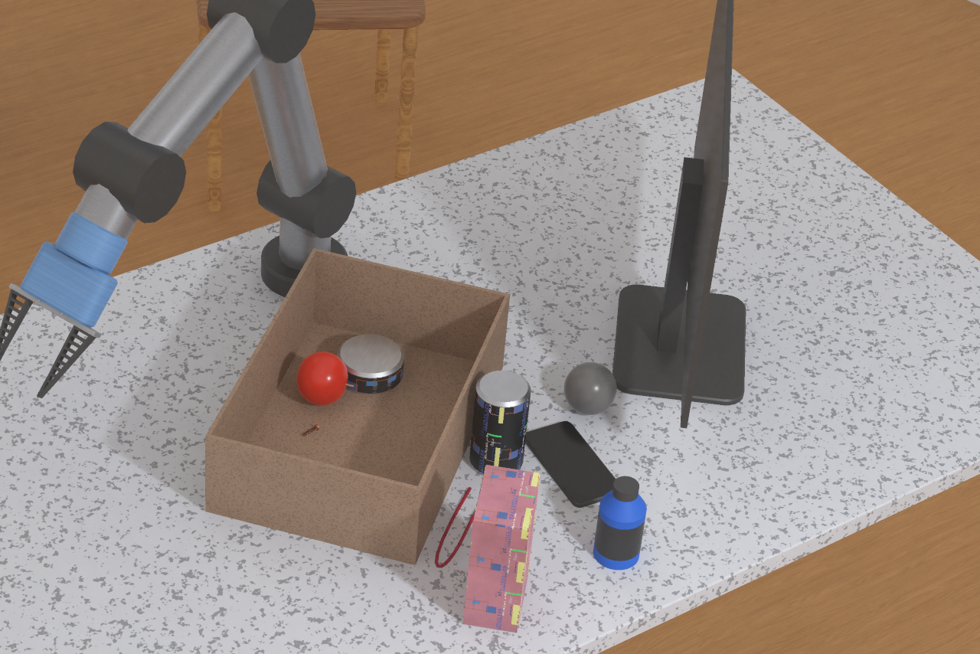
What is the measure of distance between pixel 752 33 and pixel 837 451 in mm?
2655

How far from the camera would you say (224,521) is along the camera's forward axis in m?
2.796

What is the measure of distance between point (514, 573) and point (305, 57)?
2.811 metres

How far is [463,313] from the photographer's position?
3.009 metres

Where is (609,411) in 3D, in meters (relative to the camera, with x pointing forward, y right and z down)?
(2.999, 0.150, 0.107)

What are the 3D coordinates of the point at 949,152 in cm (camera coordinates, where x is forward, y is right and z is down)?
(516.8, 100.1, -37.9)

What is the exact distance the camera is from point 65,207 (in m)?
4.785

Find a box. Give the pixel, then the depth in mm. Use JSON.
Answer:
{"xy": [501, 548], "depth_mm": 2613}

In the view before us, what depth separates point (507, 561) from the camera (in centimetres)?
262.4

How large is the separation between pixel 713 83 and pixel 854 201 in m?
0.495

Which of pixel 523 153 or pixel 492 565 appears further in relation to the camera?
pixel 523 153

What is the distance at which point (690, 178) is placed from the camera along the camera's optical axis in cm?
292.1

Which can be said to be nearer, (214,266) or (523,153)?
(214,266)

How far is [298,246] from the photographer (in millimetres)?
3095

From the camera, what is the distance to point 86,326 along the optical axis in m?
2.711

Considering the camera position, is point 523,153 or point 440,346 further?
point 523,153

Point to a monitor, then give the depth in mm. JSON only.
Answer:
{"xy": [692, 263], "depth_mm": 2966}

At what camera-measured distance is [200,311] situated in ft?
10.149

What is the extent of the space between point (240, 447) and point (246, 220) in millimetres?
2110
